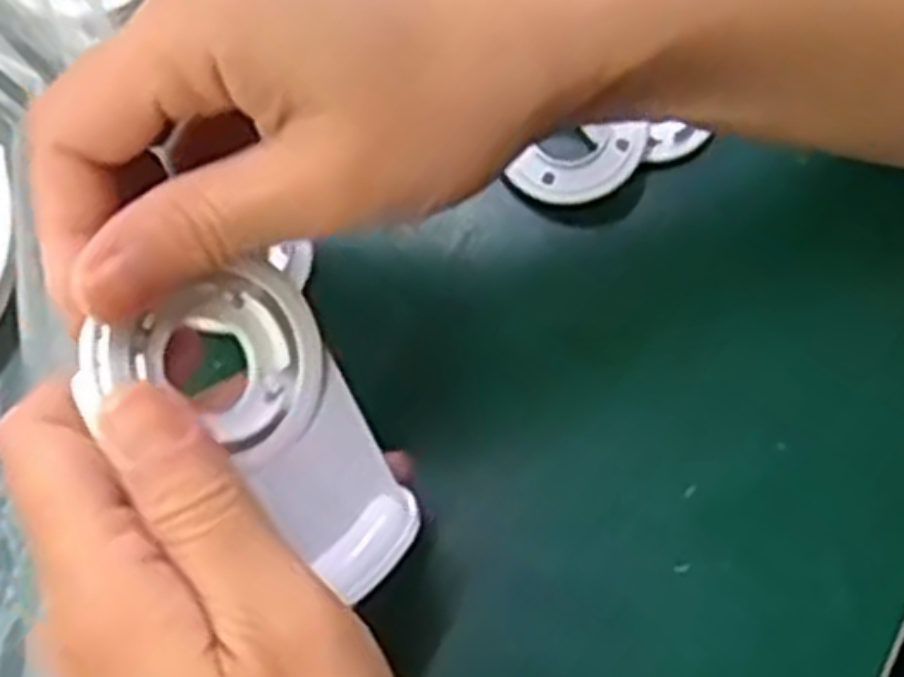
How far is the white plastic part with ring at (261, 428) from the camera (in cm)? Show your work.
Opposite edges: (84, 325), (409, 553)
Physical span: about 8.7 cm
Apparent span = sqrt((409 - 84)^2 + (553 - 325)^2) = 397 px
Focal length: about 1250 px
Distance from the camera = focal length * physical span / apparent span = 1250 * 8.7 / 397 = 27.4 cm
